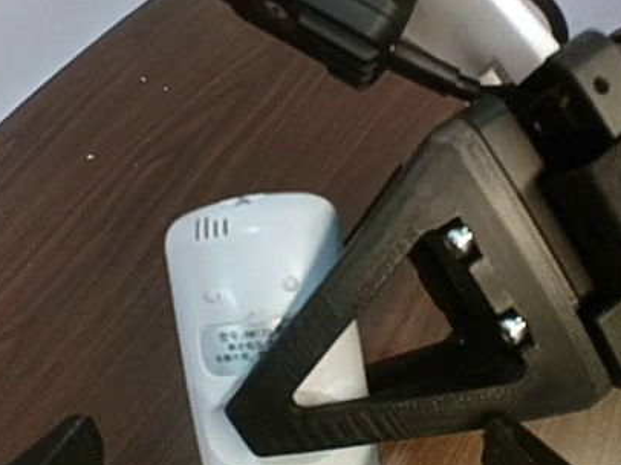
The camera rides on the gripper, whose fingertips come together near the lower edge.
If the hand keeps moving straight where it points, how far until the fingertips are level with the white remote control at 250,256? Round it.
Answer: 0.03 meters
